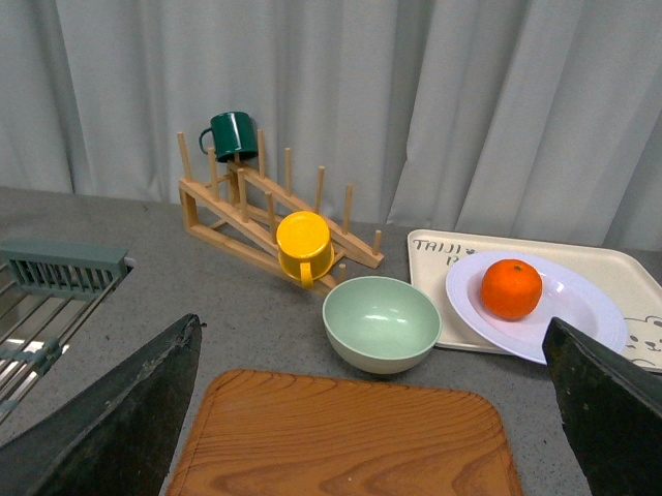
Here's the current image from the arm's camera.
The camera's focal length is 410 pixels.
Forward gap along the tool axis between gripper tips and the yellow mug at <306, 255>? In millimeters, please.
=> 358
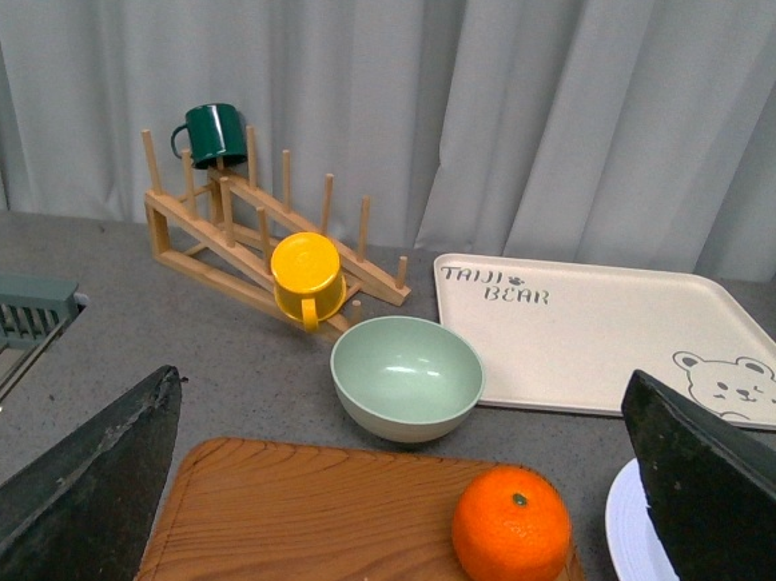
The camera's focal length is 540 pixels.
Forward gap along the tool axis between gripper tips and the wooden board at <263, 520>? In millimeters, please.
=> 174
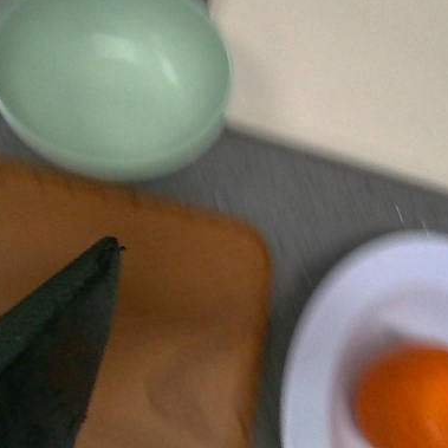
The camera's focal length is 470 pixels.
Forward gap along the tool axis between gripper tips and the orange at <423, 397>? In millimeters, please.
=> 76
